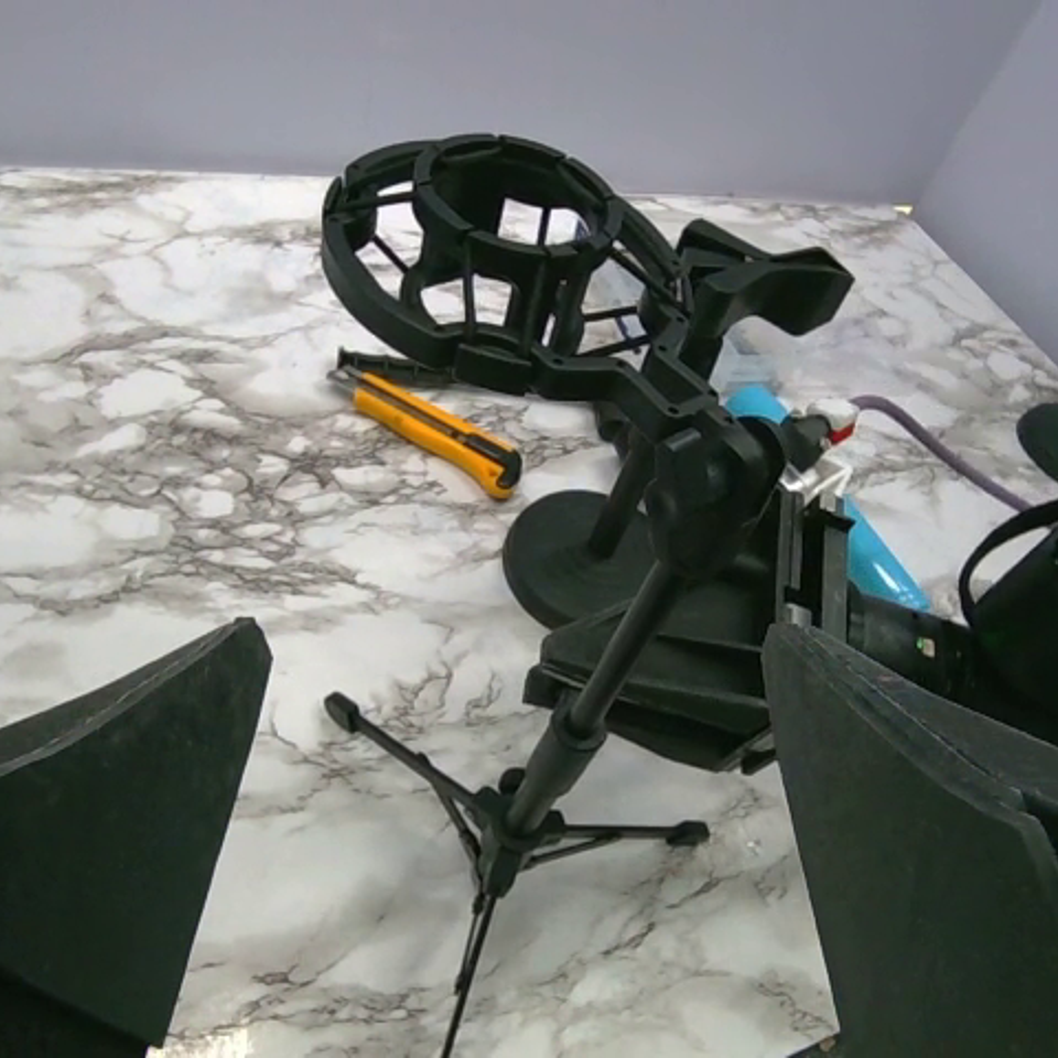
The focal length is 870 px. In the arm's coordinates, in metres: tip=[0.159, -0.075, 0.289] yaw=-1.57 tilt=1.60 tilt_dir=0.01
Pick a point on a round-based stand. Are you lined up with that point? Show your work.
Round-based stand: at (558, 583)
Going straight down, the gripper lands at: (371, 1022)
Error right in the picture ≈ 0.074 m
Error up in the picture ≈ 0.229 m
Picture right, in the arm's axes = (cos(yaw), sin(yaw)) = (cos(-1.57), sin(-1.57)) = (0.001, -1.000)
Picture up, in the arm's axes = (-sin(yaw), cos(yaw)) = (1.000, 0.001)
Move = error right × picture right + error up × picture up = 0.074 × (0.001, -1.000) + 0.229 × (1.000, 0.001) = (0.229, -0.074) m
Target = tip + move = (0.159, -0.075) + (0.229, -0.074) = (0.388, -0.149) m
Length of the move = √(0.229² + (-0.074)²) = 0.241 m
Lined up (within 0.02 m)? 0.241 ≥ 0.02, so no
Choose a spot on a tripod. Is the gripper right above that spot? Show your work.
Tripod: at (719, 468)
Going straight down, the gripper lands at: (371, 1022)
Error right in the picture ≈ 0.048 m
Error up in the picture ≈ 0.063 m
Picture right, in the arm's axes = (cos(yaw), sin(yaw)) = (cos(-1.57), sin(-1.57)) = (0.001, -1.000)
Picture up, in the arm's axes = (-sin(yaw), cos(yaw)) = (1.000, 0.001)
Move = error right × picture right + error up × picture up = 0.048 × (0.001, -1.000) + 0.063 × (1.000, 0.001) = (0.063, -0.048) m
Target = tip + move = (0.159, -0.075) + (0.063, -0.048) = (0.222, -0.123) m
Length of the move = √(0.063² + (-0.048)²) = 0.079 m
Lined up (within 0.02 m)? 0.079 ≥ 0.02, so no
